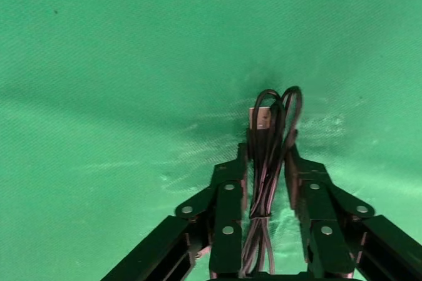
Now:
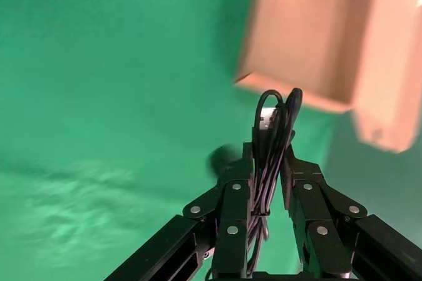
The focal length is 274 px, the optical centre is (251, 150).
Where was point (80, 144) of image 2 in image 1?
[244, 35]
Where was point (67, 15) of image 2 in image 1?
out of view
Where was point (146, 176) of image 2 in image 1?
[366, 104]
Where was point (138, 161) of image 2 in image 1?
[354, 72]
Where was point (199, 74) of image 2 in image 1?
out of view
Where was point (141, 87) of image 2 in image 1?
out of view
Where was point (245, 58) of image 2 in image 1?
out of view
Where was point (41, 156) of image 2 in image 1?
[173, 66]
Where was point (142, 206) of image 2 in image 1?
[352, 166]
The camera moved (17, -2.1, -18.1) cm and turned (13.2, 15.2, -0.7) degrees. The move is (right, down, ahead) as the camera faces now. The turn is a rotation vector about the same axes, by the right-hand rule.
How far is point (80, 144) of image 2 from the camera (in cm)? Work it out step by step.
In image 1: (244, 35)
Lens distortion: small
Corrected for the turn = (244, 35) rotated by (-13.2, -15.2, 0.7) degrees = (173, 100)
Disparity in x = 173 − 80 = 93 px
Pixels from centre = 173 − 251 = -78 px
Depth = (focal length × move right − pixels from centre × move ahead) / disparity = (274 × 17 − (-78) × (-18.1)) / 93 = (4658 − 1411.8) / 93 = 3246.2 / 93 = 34.9 cm
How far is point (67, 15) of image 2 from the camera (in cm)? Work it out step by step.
In image 1: out of view, so can't triangulate
Estimated depth ≈ 32.3 cm
